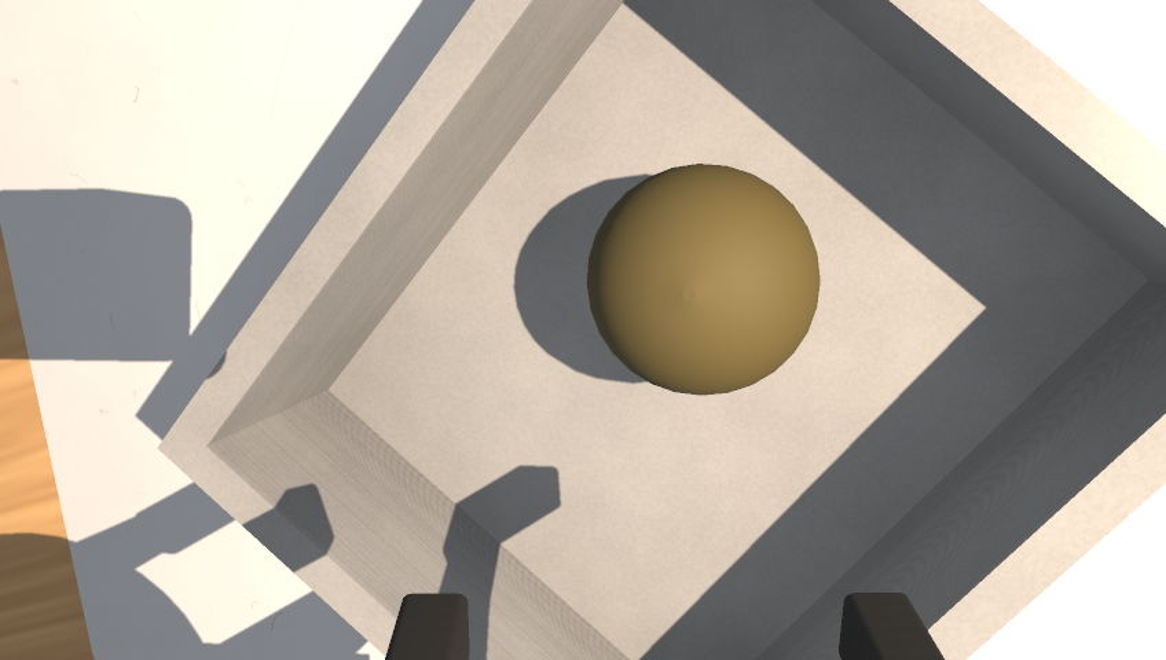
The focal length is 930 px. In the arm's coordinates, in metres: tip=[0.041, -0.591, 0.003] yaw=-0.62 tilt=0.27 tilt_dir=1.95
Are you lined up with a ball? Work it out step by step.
Ball: at (703, 279)
Going straight down, the gripper lands at: (716, 422)
Offset right in the image ≈ 0.000 m
Offset up in the image ≈ 0.036 m
Image right, in the arm's axes = (cos(yaw), sin(yaw)) = (cos(-0.62), sin(-0.62)) = (0.814, -0.581)
Image up, in the arm's axes = (-sin(yaw), cos(yaw)) = (0.581, 0.814)
Move = offset right × image right + offset up × image up = 0.000 × (0.814, -0.581) + 0.036 × (0.581, 0.814) = (0.021, 0.029) m
Target = tip + move = (0.041, -0.591) + (0.021, 0.029) = (0.062, -0.562) m
Distance to move = √(0.021² + 0.029²) = 0.036 m
Lined up (within 0.02 m)? 0.036 ≥ 0.02, so no
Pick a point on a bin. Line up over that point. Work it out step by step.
Bin: at (774, 494)
Going straight down, the gripper lands at: (716, 422)
Offset right in the image ≈ 0.013 m
Offset up in the image ≈ -0.015 m
Image right, in the arm's axes = (cos(yaw), sin(yaw)) = (cos(-0.62), sin(-0.62)) = (0.814, -0.581)
Image up, in the arm's axes = (-sin(yaw), cos(yaw)) = (0.581, 0.814)
Move = offset right × image right + offset up × image up = 0.013 × (0.814, -0.581) + (-0.015) × (0.581, 0.814) = (0.002, -0.020) m
Target = tip + move = (0.041, -0.591) + (0.002, -0.020) = (0.043, -0.611) m
Distance to move = √(0.002² + (-0.020)²) = 0.02010 m
Lined up before the move (within 0.02 m)? 0.02010 ≥ 0.02, so no
